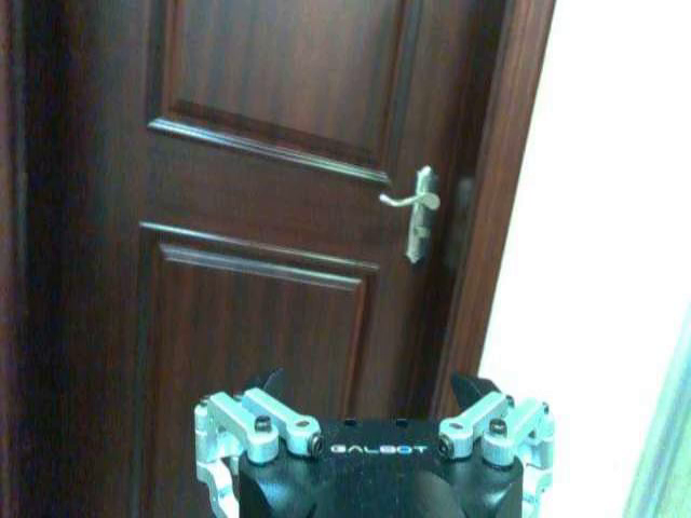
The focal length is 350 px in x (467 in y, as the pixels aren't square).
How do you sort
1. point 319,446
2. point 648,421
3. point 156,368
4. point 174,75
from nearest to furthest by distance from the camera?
point 319,446 < point 174,75 < point 156,368 < point 648,421

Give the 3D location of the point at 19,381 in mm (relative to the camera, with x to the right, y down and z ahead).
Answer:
(-537, 149, 564)

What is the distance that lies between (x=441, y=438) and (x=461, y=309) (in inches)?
22.31

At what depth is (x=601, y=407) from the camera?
0.800 meters

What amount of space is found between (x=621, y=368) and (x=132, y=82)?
1088mm

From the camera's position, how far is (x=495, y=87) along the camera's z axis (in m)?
0.631

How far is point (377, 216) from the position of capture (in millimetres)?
729

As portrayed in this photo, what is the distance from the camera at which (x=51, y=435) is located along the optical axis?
64.7cm

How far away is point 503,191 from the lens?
641mm

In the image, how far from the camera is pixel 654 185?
0.720m

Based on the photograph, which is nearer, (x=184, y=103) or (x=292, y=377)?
(x=184, y=103)

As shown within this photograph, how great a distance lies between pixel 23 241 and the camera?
533mm

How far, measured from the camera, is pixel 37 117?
52.5 cm

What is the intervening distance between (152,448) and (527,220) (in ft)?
2.768

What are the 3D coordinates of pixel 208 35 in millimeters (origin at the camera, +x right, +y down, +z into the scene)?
(-250, -294, 613)

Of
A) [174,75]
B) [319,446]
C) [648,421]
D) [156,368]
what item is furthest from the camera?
[648,421]

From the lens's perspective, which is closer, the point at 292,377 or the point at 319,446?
the point at 319,446

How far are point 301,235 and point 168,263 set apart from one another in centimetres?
25.6

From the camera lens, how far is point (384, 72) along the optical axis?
2.228 ft

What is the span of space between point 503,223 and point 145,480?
2.749 feet

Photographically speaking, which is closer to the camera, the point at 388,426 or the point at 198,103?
the point at 388,426

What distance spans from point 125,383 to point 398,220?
1.995 ft

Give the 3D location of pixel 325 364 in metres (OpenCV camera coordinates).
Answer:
(-0.057, 0.173, 0.774)
